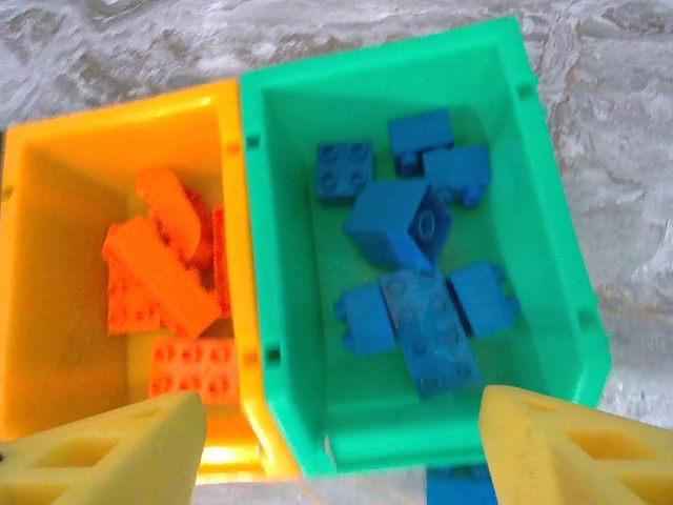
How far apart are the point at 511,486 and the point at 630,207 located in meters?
0.198

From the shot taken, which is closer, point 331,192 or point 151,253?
point 151,253

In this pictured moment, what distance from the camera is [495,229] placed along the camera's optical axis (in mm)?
208

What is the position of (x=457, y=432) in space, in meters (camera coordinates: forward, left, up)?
(0.168, -0.049, -0.074)

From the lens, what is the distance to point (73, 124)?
19.5cm

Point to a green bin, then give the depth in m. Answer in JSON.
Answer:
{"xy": [556, 263], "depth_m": 0.147}

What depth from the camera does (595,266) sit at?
0.215 m

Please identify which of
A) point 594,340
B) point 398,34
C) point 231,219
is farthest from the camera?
point 398,34

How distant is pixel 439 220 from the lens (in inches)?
7.78

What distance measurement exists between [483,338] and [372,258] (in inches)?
2.80

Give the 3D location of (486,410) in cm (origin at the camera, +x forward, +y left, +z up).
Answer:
(9.1, -3.3, -3.5)

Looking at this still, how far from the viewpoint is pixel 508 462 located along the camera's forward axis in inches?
3.15

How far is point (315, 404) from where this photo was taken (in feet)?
0.612

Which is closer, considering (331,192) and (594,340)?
(594,340)

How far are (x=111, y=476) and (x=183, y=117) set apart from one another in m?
0.168

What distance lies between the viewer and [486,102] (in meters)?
0.188

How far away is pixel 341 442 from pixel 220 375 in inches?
3.00

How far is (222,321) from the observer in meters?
0.231

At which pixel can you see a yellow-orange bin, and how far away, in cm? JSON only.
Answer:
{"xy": [232, 200], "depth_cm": 17.1}
